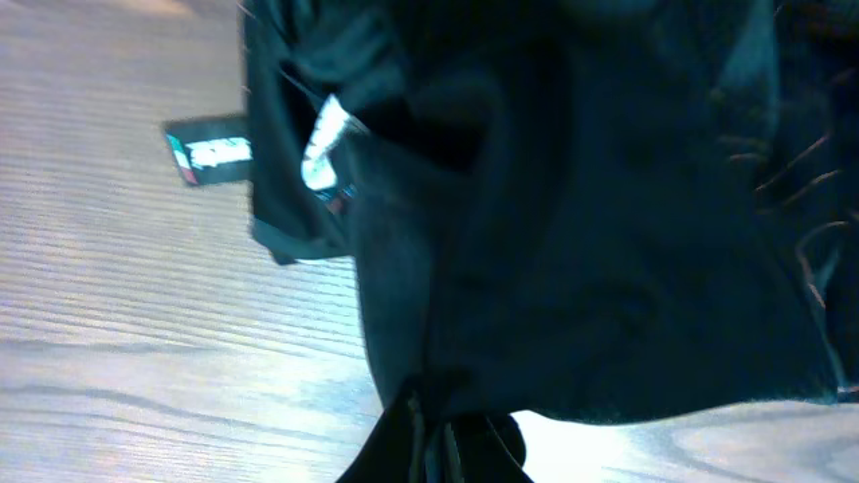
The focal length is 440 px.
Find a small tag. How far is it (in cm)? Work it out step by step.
Position in the image: (207, 140)
Edges: (205, 119), (212, 183)
Apparent size = sqrt((212 - 205)^2 + (183 - 119)^2) = 64 px
Actual size: about 3.0 cm
Distance = focal length * actual size / apparent size = 440 * 3.0 / 64 = 20.6 cm
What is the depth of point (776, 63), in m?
0.158
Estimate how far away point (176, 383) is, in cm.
28.0
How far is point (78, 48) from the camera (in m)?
0.182
